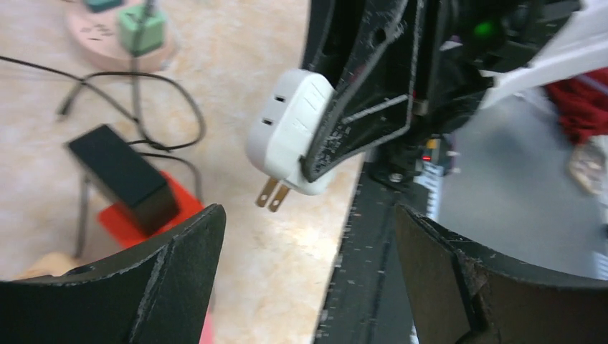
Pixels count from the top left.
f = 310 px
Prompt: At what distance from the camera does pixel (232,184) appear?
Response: 355 mm

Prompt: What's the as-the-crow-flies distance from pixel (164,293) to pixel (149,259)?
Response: 14 mm

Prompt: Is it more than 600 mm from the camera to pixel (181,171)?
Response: no

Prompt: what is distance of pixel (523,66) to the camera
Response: 261 mm

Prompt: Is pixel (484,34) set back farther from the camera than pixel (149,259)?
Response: yes

